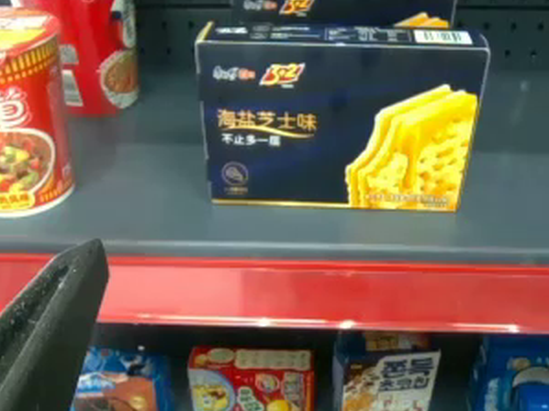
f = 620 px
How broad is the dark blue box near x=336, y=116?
~102 millimeters
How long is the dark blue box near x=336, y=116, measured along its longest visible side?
~153 millimeters
